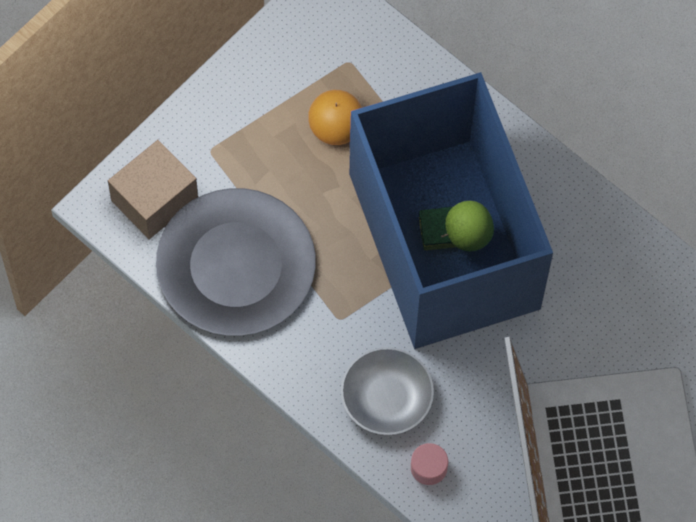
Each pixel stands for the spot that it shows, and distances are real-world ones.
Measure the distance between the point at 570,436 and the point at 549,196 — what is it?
1.270ft

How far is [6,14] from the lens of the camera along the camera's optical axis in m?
4.80

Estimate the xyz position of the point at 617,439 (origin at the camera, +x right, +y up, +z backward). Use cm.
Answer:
(39.2, -26.0, -376.9)

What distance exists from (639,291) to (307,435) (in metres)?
0.54

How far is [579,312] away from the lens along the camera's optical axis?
3.86m

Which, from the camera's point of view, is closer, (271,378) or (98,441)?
(271,378)

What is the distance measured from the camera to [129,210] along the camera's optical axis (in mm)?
3867

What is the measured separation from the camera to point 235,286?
3.86 m

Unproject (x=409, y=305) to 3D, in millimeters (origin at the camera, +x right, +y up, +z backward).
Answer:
(89, -65, -3752)

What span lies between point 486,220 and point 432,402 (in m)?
0.28

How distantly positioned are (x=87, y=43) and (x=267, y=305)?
51.2 centimetres

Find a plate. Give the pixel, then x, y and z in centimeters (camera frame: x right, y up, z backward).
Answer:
[235,262], at (-16.8, -0.2, -387.8)

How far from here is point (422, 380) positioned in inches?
149.53

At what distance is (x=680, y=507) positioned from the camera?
12.242 feet

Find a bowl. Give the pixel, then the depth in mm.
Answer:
(387, 391), 3803 mm

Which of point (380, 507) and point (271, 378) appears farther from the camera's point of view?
point (380, 507)

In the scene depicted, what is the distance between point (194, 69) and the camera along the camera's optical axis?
14.526 feet

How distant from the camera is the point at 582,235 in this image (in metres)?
3.90

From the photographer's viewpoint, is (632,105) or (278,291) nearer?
(278,291)
